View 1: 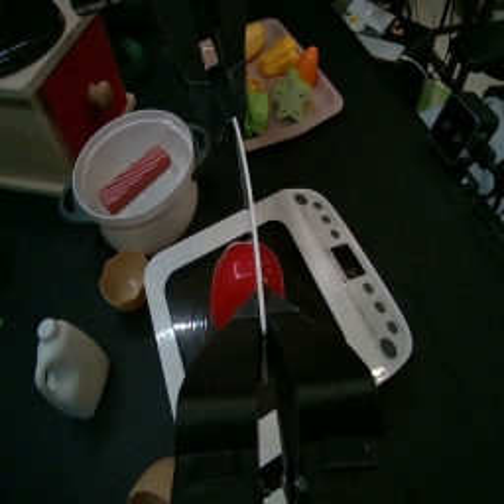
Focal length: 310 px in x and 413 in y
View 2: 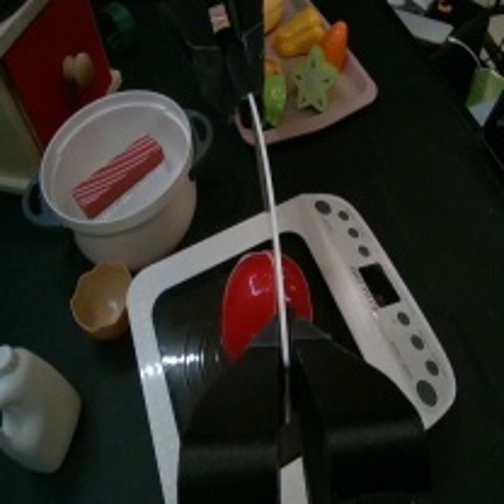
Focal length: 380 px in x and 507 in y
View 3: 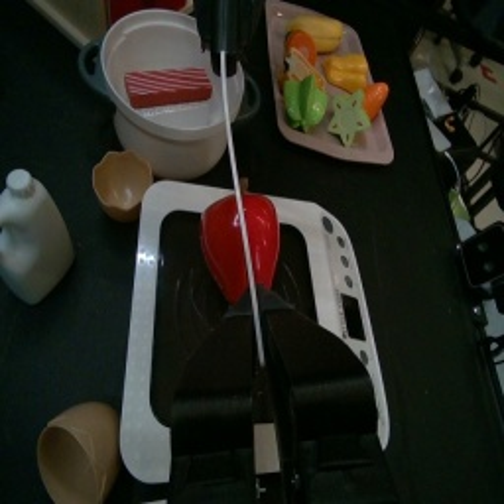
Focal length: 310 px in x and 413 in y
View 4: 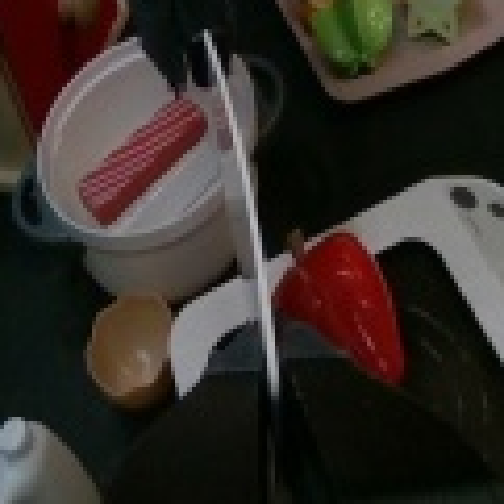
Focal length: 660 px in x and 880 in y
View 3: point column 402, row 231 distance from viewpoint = 29 centimetres
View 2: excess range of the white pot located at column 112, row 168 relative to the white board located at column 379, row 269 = 6 centimetres
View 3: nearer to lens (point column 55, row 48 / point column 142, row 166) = point column 142, row 166
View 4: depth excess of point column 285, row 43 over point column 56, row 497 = 16 centimetres
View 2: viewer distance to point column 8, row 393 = 19 centimetres
